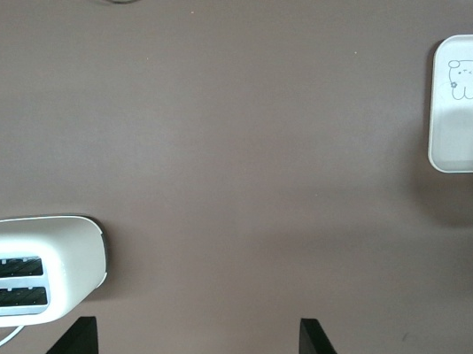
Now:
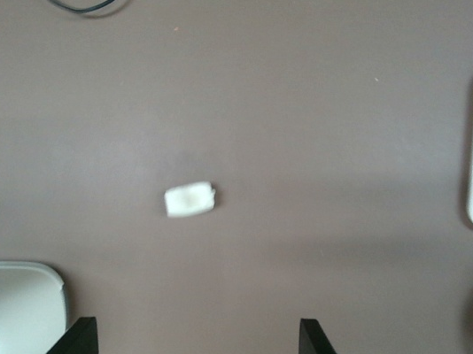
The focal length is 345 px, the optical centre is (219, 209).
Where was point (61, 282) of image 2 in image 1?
[100, 229]
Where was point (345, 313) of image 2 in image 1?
[336, 243]
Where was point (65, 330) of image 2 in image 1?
[105, 270]
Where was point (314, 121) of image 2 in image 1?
[307, 87]
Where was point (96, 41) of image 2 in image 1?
[125, 23]
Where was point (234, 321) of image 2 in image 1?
[246, 255]
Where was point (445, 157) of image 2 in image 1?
[411, 114]
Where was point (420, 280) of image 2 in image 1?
[393, 214]
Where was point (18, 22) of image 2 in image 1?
[55, 7]
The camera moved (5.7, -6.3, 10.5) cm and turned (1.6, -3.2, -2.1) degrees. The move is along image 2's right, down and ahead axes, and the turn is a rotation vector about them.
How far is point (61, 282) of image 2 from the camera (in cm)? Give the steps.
In image 1: (100, 229)
Lens distortion: small
With the camera's turn undone = (100, 229) rotated by (-1.6, 3.2, 2.1) degrees = (120, 234)
Parallax in x = 120 - 61 = 59 px
Pixels from centre = 120 - 219 = -99 px
Depth = (focal length × move right - pixels from centre × move ahead) / parallax = (345 × 5.7 - (-99) × 10.5) / 59 = (1966.5 - (-1039.5)) / 59 = 3006 / 59 = 50.9 cm
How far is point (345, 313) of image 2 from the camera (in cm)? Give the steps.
In image 1: (336, 243)
Lens distortion: small
With the camera's turn undone = (336, 243) rotated by (-1.6, 3.2, 2.1) degrees = (357, 258)
Parallax in y = 258 - 313 = -55 px
Pixels from centre = 258 - 209 = 49 px
Depth = (focal length × move down - pixels from centre × move ahead) / parallax = (345 × (-6.3) - 49 × 10.5) / (-55) = (-2173.5 - 514.5) / (-55) = -2688 / (-55) = 48.9 cm
